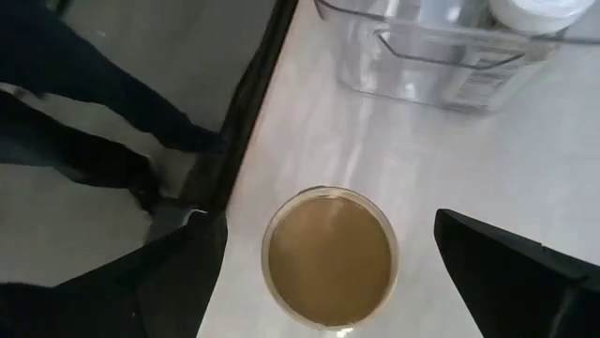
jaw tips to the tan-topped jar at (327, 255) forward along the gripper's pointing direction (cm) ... 1.1
